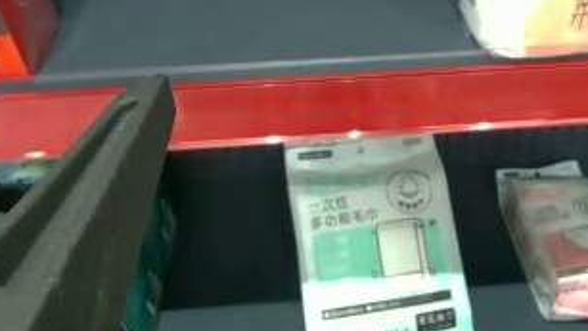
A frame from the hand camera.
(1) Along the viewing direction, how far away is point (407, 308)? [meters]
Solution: 0.626 meters
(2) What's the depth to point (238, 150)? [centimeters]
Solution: 78.2 centimeters
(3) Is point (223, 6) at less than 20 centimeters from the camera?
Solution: Nope
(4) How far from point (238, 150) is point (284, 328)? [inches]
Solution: 9.0 inches
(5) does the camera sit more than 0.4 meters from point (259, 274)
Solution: Yep
